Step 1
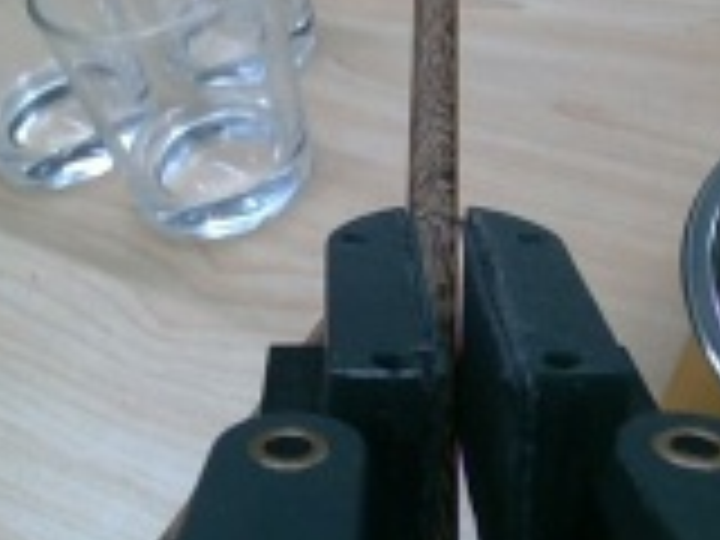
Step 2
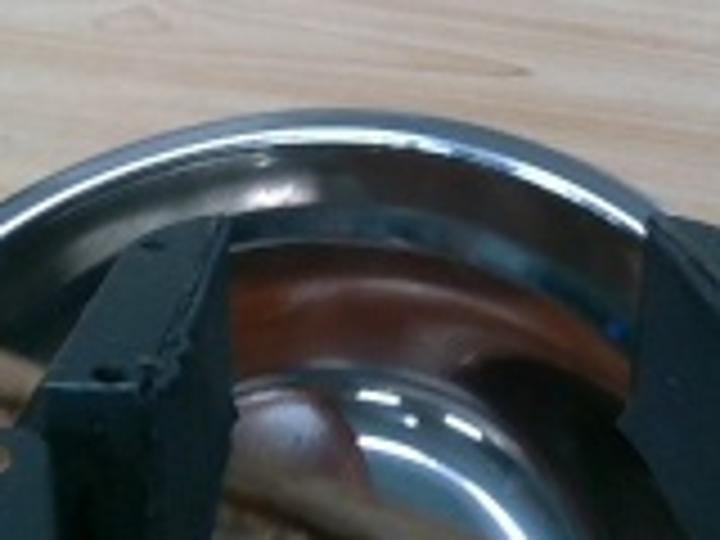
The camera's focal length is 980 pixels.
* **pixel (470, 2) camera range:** 25 cm
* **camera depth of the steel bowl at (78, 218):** 15 cm
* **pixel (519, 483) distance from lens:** 16 cm
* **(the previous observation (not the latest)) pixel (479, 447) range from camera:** 9 cm
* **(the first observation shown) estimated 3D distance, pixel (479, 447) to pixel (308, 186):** 25 cm
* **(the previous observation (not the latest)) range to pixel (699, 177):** 30 cm
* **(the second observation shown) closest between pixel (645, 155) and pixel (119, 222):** Pixel (119, 222)
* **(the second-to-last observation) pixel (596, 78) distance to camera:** 34 cm
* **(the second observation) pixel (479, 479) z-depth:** 16 cm
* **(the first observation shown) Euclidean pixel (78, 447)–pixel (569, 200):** 16 cm
